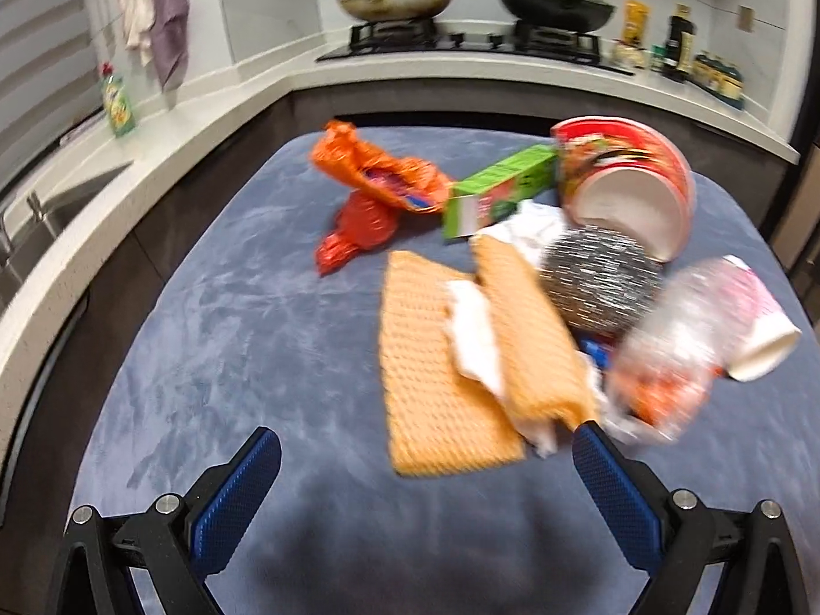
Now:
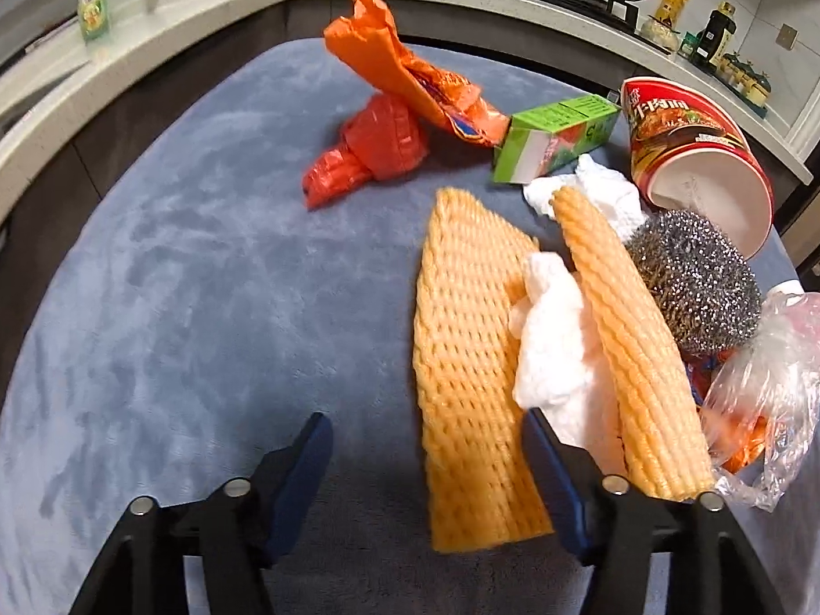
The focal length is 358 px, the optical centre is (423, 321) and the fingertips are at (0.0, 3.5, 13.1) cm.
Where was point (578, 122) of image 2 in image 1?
[508, 177]
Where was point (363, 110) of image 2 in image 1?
[347, 203]
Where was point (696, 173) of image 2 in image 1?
[609, 192]
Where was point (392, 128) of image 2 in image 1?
[365, 215]
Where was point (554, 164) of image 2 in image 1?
[498, 213]
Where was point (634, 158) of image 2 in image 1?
[564, 192]
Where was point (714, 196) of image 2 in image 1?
[630, 207]
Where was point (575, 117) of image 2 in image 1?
[506, 173]
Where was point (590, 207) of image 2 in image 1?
[499, 244]
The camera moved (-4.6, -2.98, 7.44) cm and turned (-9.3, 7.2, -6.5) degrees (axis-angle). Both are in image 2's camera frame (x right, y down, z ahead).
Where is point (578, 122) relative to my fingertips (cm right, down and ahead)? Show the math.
In image 1: (508, 177)
Lens distortion: too large to triangulate
Depth ≈ 18.4 cm
Right of the camera ≈ 9.7 cm
Down from the camera ≈ -12.5 cm
Offset = (right, down, depth) − fingertips = (9.7, -12.5, 18.4) − (0.0, 3.5, 13.1) = (9.7, -16.0, 5.3) cm
Would closing now pinch that exact spot? no
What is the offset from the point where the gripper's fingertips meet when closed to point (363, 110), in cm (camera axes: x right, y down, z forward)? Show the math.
In image 1: (347, 203)
Lens distortion: large, but it has little effect on this depth
Without the rotation = (347, 203) rotated by (9.3, -7.2, 6.5) degrees = (310, 117)
Parallax in x = 310 − 363 = -53 px
Pixels from centre = 310 − 423 = -113 px
Depth = (focal length × move right − pixels from centre × move ahead) / parallax = (358 × (-4.6) − (-113) × 7.44) / (-53) = (-1646.8 − (-840.72)) / (-53) = -806.08 / (-53) = 15.2 cm
Right of the camera ≈ -3.0 cm
Down from the camera ≈ -10.4 cm
Offset = (right, down, depth) − fingertips = (-3.0, -10.4, 15.2) − (0.0, 3.5, 13.1) = (-3.0, -13.9, 2.1) cm
Would closing now pinch that exact spot? no
